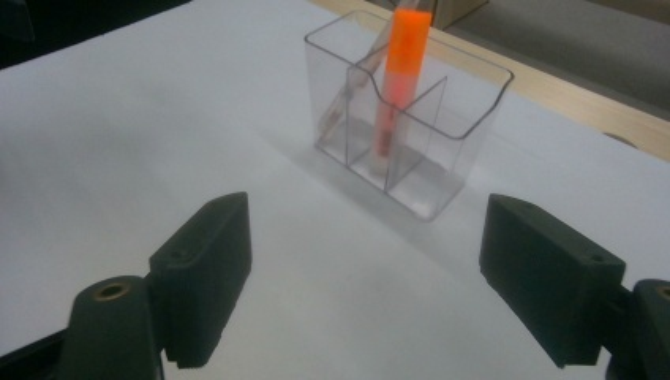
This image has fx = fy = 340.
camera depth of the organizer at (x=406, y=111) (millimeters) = 221
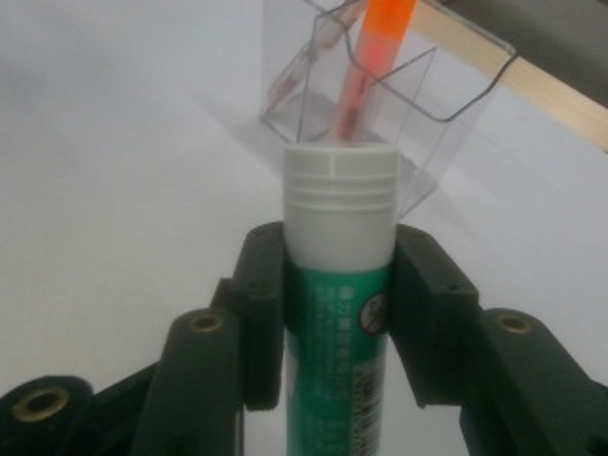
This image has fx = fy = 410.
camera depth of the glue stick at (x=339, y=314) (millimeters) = 75
